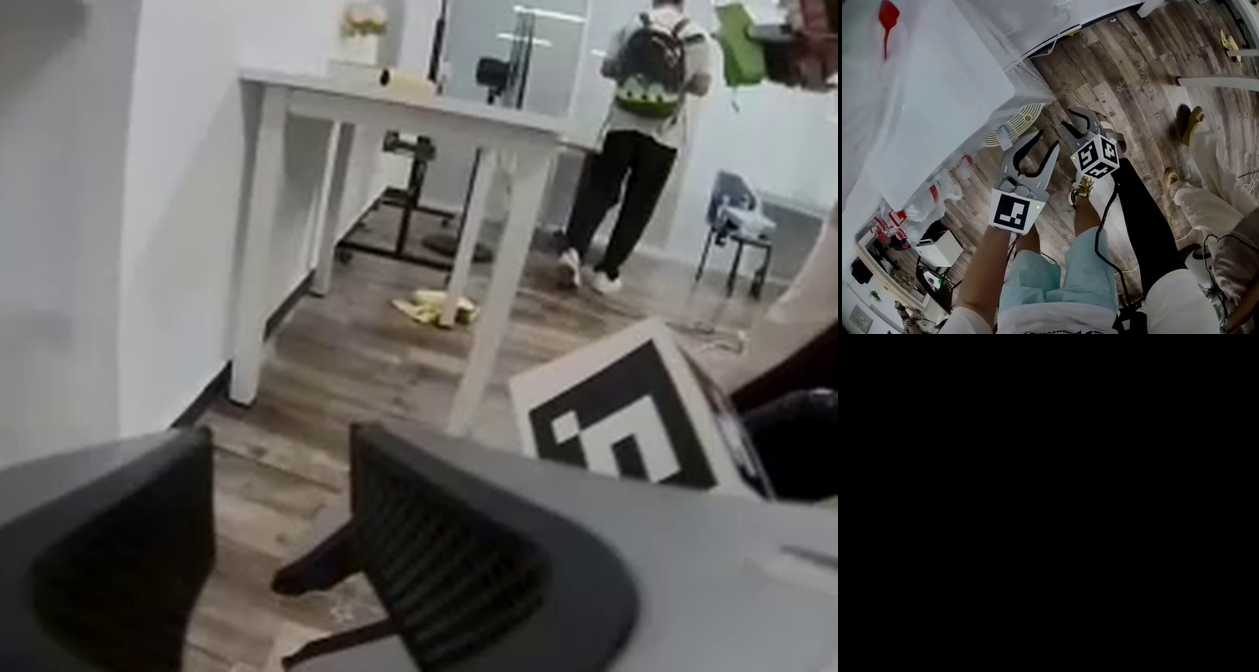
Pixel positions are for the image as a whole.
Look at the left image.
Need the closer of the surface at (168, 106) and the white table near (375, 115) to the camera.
Looks like the surface at (168, 106).
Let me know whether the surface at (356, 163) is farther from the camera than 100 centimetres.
Yes.
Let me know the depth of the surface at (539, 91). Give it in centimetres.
332.3 centimetres from the camera.
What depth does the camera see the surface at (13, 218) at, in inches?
Maybe 3.1 inches.
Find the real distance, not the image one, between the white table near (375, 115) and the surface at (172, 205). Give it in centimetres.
37.8 centimetres or so.
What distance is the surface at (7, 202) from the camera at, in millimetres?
Close to 76 millimetres.
